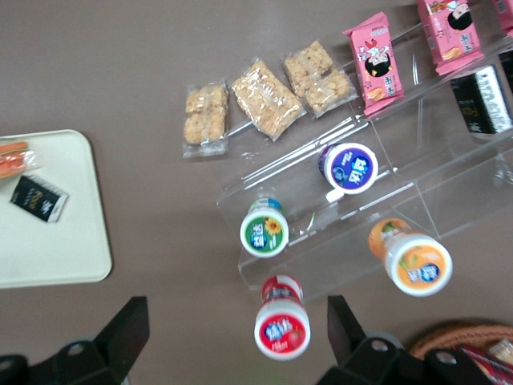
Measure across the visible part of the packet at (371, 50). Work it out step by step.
Real size: about 11.6 cm
Endpoints: (364, 21), (386, 105)
Size in pixels = sqrt((386 - 364)^2 + (105 - 21)^2) = 87 px
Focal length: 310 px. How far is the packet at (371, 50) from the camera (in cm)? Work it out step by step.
Depth = focal length * real size / size in pixels = 310 * 11.6 / 87 = 41.3 cm
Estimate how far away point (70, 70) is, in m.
0.504
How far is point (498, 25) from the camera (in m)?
0.447
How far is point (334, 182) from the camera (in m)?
0.335
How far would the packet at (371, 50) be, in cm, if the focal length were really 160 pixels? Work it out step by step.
Depth = focal length * real size / size in pixels = 160 * 11.6 / 87 = 21.3 cm
